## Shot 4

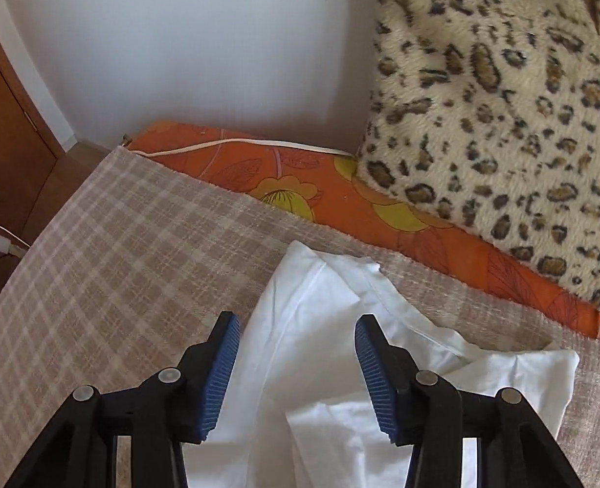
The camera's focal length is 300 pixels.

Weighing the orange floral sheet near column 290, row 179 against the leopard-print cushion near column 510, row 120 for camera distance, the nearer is the leopard-print cushion.
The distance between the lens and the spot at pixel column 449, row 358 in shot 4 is 0.166 m.
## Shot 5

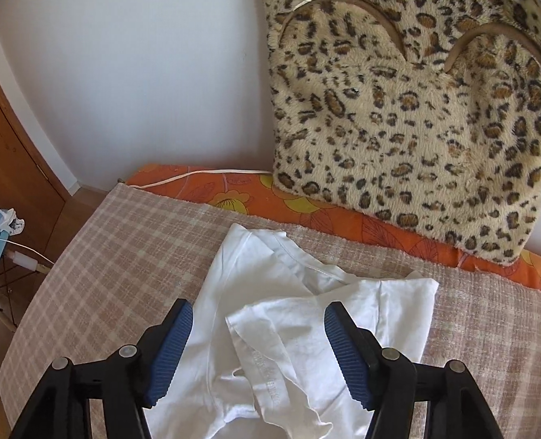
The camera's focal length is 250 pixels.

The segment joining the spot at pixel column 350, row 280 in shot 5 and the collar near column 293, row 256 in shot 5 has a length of 0.065 m.
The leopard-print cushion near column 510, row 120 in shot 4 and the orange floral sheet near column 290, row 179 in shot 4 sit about 0.199 m from each other.
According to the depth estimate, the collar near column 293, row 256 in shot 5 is 0.264 m from the camera.
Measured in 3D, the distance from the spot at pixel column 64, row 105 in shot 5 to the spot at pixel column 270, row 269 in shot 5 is 1.027 m.
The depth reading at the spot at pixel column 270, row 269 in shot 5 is 0.258 m.
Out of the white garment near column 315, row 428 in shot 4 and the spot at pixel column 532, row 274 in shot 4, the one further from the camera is the spot at pixel column 532, row 274 in shot 4.
